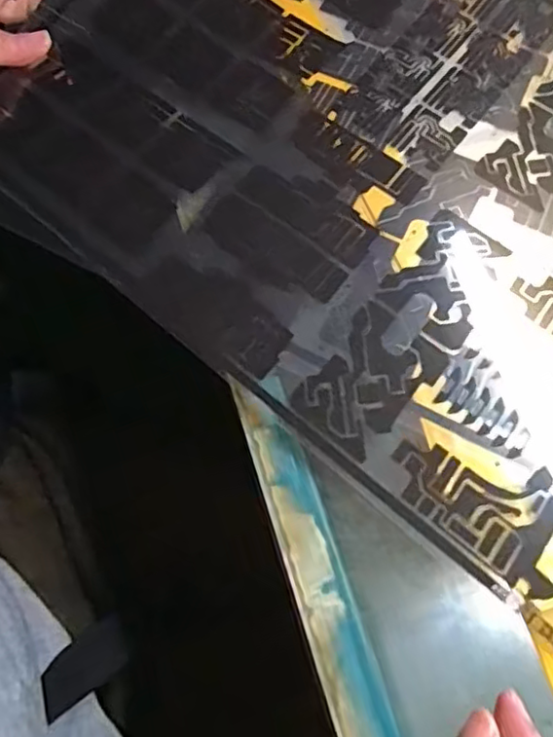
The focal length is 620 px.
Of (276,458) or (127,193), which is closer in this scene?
(276,458)

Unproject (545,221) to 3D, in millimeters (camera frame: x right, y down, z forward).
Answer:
(140, -77, 303)

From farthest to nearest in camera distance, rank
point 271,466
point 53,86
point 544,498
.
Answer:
1. point 53,86
2. point 271,466
3. point 544,498

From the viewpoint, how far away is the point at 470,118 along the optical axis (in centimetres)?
32.0

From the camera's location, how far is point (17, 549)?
17.53 inches

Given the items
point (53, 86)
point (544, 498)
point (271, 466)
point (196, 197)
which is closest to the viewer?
point (544, 498)

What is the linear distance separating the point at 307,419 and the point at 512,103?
0.699 feet

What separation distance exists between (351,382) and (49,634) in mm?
255

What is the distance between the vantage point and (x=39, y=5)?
0.356 meters

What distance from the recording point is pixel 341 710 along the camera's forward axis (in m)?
0.275

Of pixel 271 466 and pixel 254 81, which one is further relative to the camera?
pixel 254 81

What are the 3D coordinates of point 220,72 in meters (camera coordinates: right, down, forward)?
(-0.035, -0.186, 0.355)

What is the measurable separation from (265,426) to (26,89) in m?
0.258

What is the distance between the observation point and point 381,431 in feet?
0.922

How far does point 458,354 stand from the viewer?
285 millimetres

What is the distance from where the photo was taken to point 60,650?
41.7 centimetres

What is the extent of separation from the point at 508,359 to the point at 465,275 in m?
0.045

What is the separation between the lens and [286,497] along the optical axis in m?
0.293

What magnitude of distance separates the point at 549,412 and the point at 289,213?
157 millimetres

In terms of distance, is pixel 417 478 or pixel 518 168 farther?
pixel 518 168

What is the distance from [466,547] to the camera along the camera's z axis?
26.6 cm

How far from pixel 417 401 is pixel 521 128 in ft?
0.551

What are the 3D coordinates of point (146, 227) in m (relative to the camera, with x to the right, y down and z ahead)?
(-0.069, -0.078, 0.324)
